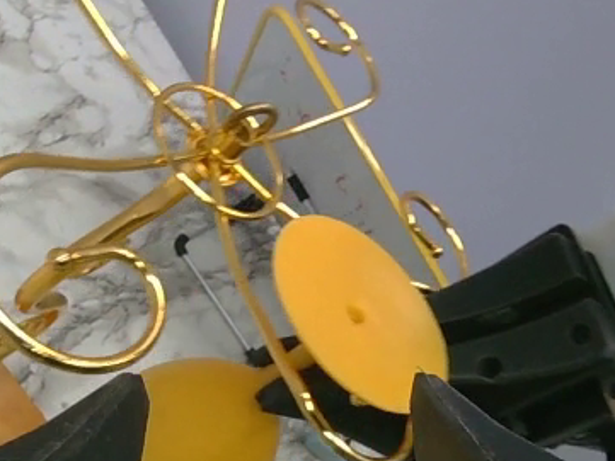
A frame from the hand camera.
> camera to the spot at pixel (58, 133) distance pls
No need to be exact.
approximately 627 mm
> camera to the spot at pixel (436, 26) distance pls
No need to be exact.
approximately 697 mm
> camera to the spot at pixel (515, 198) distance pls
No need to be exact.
approximately 706 mm
